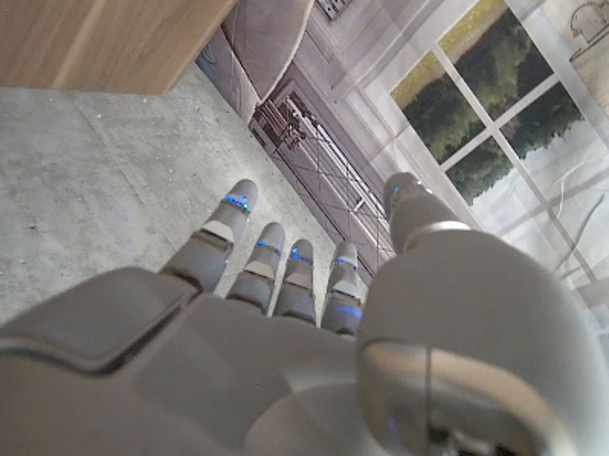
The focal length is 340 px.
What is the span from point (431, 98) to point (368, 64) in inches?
3.92

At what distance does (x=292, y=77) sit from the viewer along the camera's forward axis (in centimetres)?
51.5

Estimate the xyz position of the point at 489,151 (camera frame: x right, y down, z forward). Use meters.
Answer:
(0.255, -0.096, 0.445)

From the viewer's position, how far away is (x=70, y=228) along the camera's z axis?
1.300 feet

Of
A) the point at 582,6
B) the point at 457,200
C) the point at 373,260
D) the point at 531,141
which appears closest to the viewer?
the point at 582,6

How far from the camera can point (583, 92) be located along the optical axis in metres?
0.37

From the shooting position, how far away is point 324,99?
1.681 ft

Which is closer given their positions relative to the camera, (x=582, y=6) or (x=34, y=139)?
(x=582, y=6)

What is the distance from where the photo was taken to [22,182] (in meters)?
0.39

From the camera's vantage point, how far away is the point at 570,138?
39.0 centimetres

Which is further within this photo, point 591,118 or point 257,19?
point 257,19

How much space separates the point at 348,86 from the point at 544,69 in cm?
25.0

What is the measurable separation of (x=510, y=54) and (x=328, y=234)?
345mm

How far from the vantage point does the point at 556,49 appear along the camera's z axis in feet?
1.24

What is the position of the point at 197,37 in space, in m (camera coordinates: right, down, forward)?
(-0.153, -0.258, 0.526)

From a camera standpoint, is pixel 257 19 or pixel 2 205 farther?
pixel 257 19

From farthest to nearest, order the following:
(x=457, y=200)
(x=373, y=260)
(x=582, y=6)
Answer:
1. (x=373, y=260)
2. (x=457, y=200)
3. (x=582, y=6)

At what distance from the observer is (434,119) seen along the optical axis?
0.46 meters

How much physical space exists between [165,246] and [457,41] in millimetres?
446

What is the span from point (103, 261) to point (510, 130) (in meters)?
0.52

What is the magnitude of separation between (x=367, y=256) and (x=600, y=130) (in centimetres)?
34.0

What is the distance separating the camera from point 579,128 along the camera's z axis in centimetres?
38.1

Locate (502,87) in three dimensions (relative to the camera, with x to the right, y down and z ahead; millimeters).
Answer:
(255, -166, 415)
